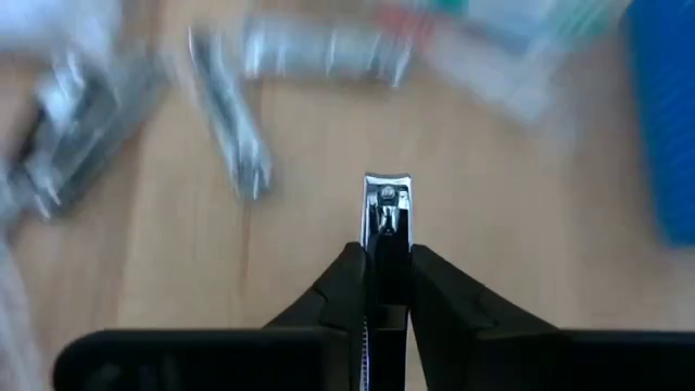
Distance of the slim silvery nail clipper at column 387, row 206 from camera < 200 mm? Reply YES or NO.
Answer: YES
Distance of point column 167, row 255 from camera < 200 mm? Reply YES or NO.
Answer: YES
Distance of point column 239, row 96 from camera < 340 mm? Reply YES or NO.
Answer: YES
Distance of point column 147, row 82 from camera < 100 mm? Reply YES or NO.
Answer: NO
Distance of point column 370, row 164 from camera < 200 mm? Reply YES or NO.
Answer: YES
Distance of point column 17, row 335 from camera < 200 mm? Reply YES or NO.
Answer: YES
